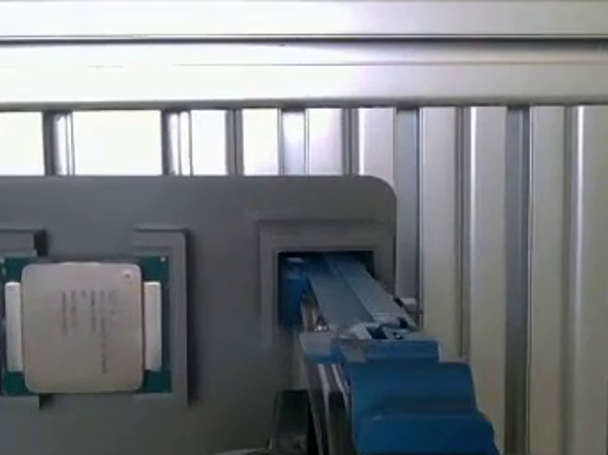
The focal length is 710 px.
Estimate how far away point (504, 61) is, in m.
0.26
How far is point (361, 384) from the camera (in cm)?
11.9
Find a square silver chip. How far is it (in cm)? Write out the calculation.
Position in the image: (80, 308)
Edge pixels: (82, 262), (82, 391)
Size in the image = 391 − 262 = 129 px
True size ≈ 4.2 cm
Distance = focal length × true size ÷ size in the image = 710 × 4.2 ÷ 129 = 23.1 cm
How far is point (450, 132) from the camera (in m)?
0.26
